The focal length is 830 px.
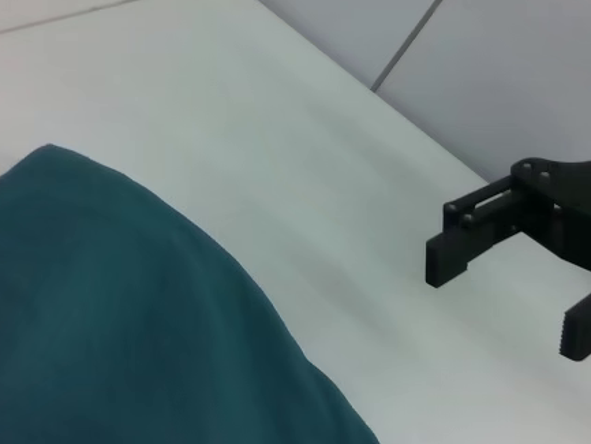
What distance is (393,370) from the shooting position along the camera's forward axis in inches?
19.34

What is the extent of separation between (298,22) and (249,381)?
1.597 ft

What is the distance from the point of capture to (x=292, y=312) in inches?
18.87

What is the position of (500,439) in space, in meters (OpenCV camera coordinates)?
(0.121, 0.129, 0.501)

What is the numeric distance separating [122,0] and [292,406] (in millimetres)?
387

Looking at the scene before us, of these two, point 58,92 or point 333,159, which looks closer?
point 58,92

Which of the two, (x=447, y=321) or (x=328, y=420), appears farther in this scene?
(x=447, y=321)

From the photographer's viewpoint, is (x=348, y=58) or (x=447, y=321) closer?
(x=447, y=321)

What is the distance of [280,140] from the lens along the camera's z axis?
0.622 m

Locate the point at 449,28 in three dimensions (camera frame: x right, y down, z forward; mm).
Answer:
(134, -169, 747)

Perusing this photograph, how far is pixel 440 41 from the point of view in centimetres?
75.4

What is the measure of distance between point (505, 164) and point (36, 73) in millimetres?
438

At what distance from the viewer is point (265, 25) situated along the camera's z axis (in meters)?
0.765

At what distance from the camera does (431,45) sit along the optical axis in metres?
0.759

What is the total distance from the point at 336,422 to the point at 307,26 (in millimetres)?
488

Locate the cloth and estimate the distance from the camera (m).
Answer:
[90,400], 0.347 m

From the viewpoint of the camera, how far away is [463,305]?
23.34 inches

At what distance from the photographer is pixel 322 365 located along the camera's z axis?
0.458 m
